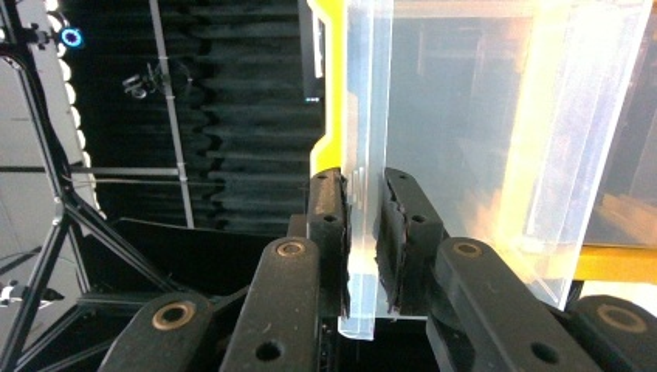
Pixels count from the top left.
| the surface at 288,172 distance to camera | 2.185 meters |
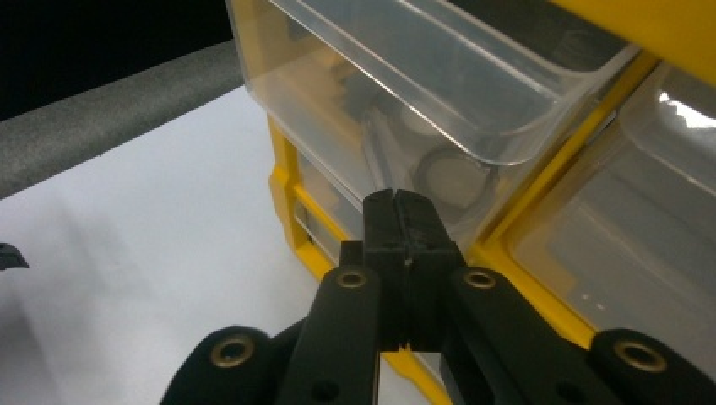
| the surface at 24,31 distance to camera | 1.054 meters |
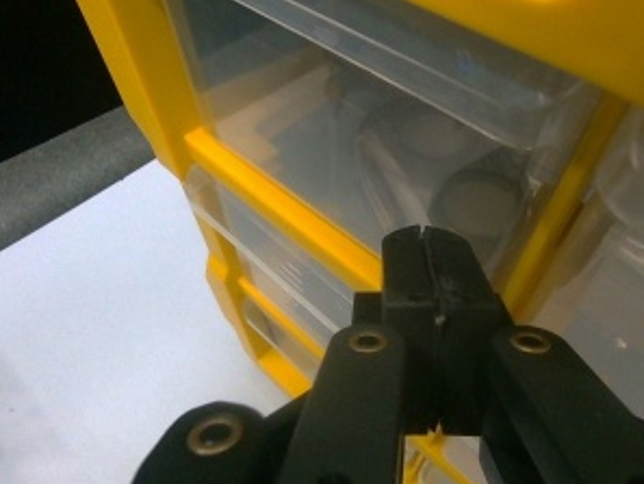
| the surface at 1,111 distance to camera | 1.272 meters |
